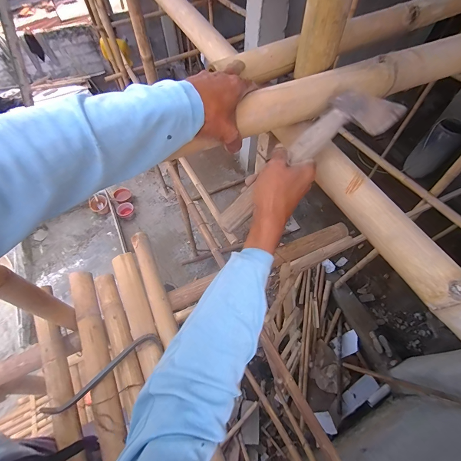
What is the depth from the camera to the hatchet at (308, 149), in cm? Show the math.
Edges: (217, 220), (397, 102)
Actual span across the line of sight ~ 29.6 cm
Span in the image = sqrt((397 - 217)**2 + (220 - 102)**2) = 215 px
Focal length ~ 260 px
Distance = focal length * actual span / span in the image = 260 * 29.6 / 215 = 35.8 cm
